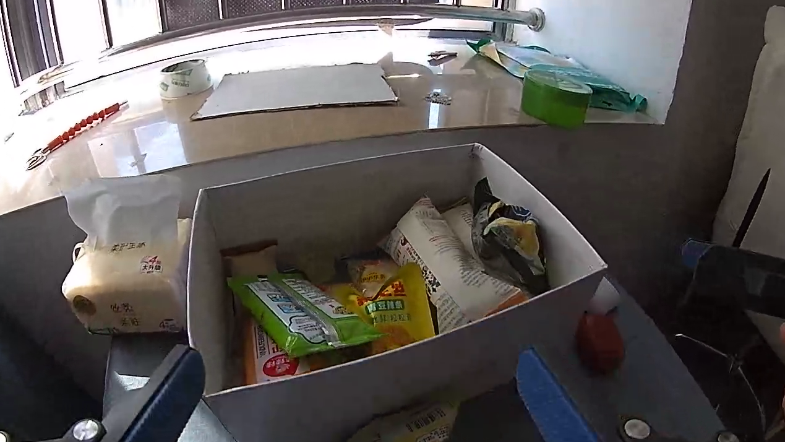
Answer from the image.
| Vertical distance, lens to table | 290 mm |
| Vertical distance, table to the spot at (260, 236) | 57 mm |
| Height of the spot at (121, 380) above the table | 0 mm |
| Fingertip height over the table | 180 mm |
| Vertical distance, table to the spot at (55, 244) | 60 mm |
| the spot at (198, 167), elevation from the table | 111 mm |
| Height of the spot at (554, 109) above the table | 139 mm |
